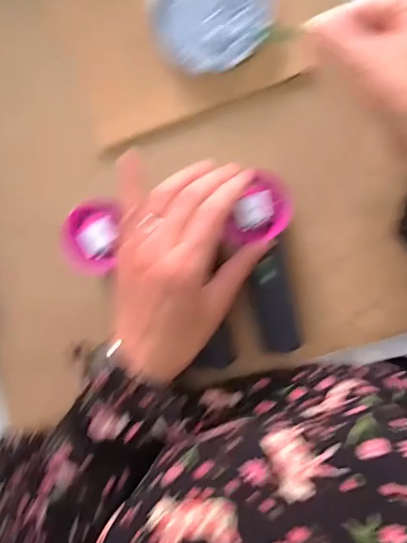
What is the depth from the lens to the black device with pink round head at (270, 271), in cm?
38.9
